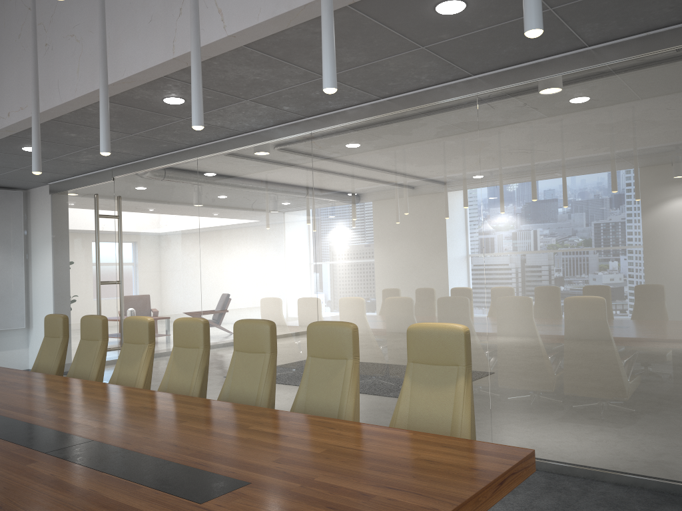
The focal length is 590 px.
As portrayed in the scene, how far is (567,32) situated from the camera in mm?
4456

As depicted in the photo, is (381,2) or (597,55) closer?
(381,2)

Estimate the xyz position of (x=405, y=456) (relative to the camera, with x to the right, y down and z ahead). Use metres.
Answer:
(0.30, 0.92, 2.71)

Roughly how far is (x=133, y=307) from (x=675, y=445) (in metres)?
7.10

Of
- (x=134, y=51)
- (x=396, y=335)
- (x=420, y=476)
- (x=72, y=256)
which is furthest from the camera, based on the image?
(x=72, y=256)

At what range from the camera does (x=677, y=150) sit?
442 cm

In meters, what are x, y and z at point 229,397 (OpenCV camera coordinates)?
(-0.88, 1.13, 4.67)

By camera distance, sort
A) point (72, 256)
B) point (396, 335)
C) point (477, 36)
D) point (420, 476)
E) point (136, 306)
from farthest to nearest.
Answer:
point (72, 256) > point (136, 306) > point (396, 335) > point (477, 36) > point (420, 476)

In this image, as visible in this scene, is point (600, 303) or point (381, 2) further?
point (600, 303)

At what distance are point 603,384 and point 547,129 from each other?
215 centimetres

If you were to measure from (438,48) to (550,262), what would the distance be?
2.00 m

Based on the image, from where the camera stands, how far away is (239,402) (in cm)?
459

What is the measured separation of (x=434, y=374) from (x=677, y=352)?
2.04 m

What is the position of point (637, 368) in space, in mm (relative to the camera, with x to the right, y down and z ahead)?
(2302, 881, 4582)

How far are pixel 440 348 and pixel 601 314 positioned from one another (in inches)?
70.7

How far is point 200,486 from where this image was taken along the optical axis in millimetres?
2417

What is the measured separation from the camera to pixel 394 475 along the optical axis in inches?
96.9

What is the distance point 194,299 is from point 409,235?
135 inches

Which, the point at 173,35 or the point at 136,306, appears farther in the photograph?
the point at 136,306

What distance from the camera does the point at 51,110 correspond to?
19.5 ft

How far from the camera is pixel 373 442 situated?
2.94 meters

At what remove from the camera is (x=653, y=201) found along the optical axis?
452 cm

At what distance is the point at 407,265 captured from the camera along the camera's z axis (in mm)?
5860
